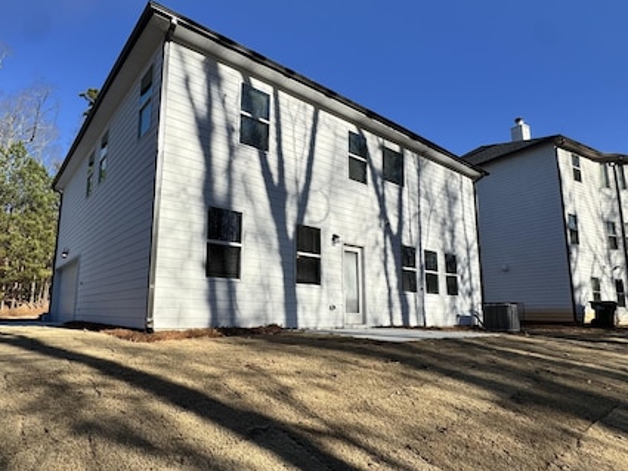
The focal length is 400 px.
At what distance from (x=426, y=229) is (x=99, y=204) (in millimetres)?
9291

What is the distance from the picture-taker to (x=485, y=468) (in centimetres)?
259

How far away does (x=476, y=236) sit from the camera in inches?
569

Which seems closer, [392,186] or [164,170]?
[164,170]

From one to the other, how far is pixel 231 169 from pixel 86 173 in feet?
23.2

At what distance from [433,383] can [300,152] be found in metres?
6.31

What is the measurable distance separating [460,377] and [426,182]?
9.20 m

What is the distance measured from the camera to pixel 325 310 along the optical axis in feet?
29.3

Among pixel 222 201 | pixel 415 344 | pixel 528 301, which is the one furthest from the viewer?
pixel 528 301

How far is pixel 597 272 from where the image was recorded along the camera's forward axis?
65.9 feet

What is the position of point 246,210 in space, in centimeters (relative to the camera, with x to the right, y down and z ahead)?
(-139, -50, 791)

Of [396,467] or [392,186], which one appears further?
[392,186]

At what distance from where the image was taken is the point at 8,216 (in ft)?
60.0

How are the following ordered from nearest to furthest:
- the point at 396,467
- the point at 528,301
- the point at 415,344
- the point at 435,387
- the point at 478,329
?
the point at 396,467
the point at 435,387
the point at 415,344
the point at 478,329
the point at 528,301

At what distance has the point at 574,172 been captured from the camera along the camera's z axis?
67.1 ft

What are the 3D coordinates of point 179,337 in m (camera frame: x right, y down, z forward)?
(-2.11, 1.59, 5.97)

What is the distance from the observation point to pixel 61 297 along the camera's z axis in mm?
13136

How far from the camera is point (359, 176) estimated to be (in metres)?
10.7

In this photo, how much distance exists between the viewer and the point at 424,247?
39.9 ft

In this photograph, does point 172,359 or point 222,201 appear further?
point 222,201

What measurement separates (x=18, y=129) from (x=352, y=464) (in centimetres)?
2865

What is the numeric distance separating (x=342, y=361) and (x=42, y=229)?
20.9 metres

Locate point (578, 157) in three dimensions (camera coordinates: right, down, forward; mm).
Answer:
(12604, -3729, 20961)
